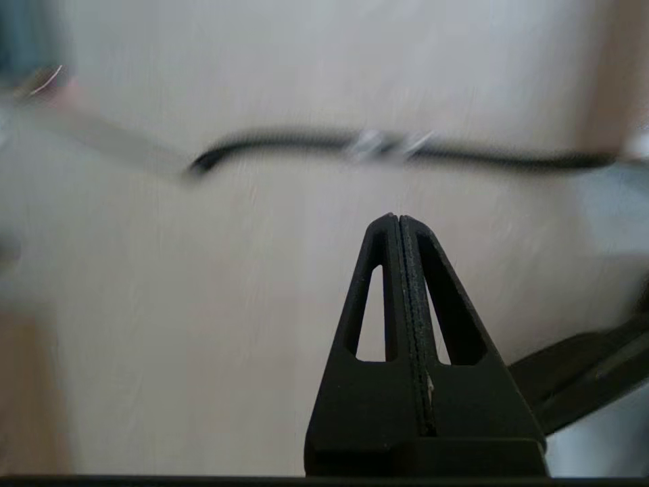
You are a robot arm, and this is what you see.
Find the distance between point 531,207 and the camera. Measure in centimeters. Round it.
55 cm
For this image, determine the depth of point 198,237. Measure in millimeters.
659 mm
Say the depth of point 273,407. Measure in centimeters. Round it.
71 cm
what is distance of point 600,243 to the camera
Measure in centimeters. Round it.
54 cm
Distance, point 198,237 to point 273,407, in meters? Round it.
0.29 m
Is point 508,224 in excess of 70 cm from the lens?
No
